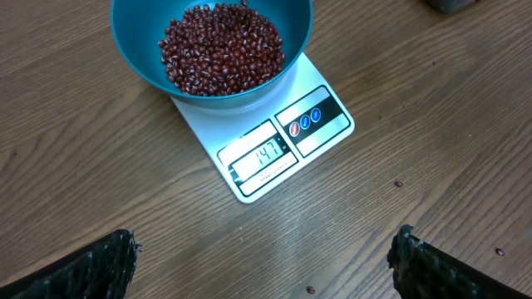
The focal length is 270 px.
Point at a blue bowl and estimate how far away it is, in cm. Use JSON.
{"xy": [141, 17], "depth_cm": 24.8}
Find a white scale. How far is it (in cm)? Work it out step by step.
Location: (263, 138)
Endpoints: (208, 154), (323, 78)
Size in the image = √((323 - 208)² + (154 - 78)²) = 138 px
Actual size ≈ 15.0 cm
Distance from the camera = focal length · actual size / size in the image = 270 · 15.0 / 138 = 29.3 cm
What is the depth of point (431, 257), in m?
0.075
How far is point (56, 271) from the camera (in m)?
0.064
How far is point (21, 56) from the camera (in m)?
0.319
